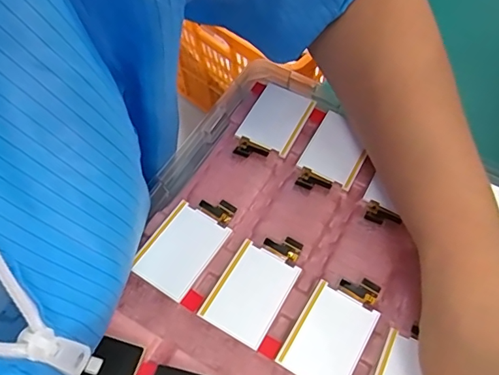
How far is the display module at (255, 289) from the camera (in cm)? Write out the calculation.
Opposite edges: (273, 253), (226, 334)
Actual size ≈ 4.9 cm
Size in the image = √((273 − 226)² + (334 − 253)²) = 94 px
Focal length ≈ 470 px
Depth = focal length × actual size / size in the image = 470 × 4.9 / 94 = 24.5 cm
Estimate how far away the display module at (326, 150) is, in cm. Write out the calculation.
Opposite edges: (342, 116), (310, 174)
Actual size ≈ 4.0 cm
Size in the image = √((342 − 310)² + (174 − 116)²) = 66 px
Depth = focal length × actual size / size in the image = 470 × 4.0 / 66 = 28.5 cm
